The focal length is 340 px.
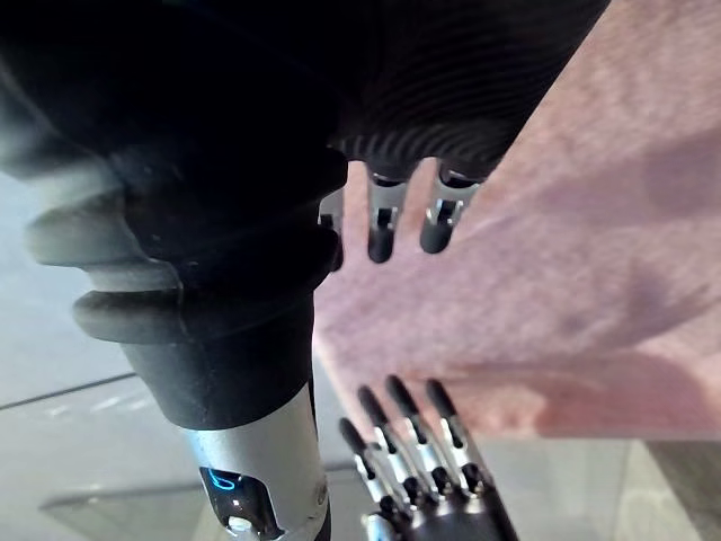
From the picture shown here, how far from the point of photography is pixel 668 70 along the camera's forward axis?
0.140 metres

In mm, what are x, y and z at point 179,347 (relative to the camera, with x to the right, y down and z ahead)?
(-32, 12, 64)

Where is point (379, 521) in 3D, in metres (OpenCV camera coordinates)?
(0.020, 0.168, 0.240)

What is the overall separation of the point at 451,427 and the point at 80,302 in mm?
261

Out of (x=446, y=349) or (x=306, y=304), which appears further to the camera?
(x=446, y=349)

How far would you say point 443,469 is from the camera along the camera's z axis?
260mm

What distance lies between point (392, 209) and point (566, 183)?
0.093m

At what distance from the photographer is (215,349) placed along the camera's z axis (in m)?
0.067

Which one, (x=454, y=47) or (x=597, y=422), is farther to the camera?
(x=597, y=422)

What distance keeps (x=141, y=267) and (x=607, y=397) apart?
1.056 feet

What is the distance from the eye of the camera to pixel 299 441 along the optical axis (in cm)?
9.6

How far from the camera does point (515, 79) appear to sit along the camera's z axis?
7.4cm

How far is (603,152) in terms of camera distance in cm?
16.4

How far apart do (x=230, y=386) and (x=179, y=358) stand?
0.013 meters

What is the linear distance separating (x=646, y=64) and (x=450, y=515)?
284 millimetres

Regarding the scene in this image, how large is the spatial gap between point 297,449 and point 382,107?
0.093 meters

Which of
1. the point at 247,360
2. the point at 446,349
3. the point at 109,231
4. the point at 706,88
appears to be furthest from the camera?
the point at 446,349

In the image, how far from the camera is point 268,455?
0.090 meters

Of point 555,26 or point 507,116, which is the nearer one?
point 555,26

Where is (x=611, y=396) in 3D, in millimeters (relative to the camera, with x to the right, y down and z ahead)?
(199, 86, 259)

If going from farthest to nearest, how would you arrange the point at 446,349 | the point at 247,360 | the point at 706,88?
the point at 446,349 > the point at 706,88 > the point at 247,360

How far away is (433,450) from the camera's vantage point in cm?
26.4

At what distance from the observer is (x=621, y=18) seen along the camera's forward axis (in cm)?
13.0
